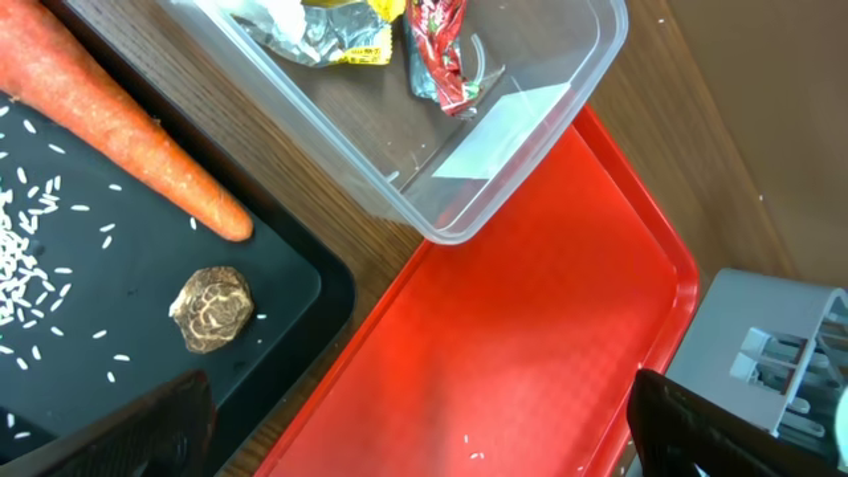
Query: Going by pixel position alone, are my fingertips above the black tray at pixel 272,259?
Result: no
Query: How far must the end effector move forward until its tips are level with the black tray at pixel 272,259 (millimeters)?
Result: ~156 mm
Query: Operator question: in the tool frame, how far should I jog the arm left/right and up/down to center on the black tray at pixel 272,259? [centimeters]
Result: left 9.1 cm, then down 5.2 cm
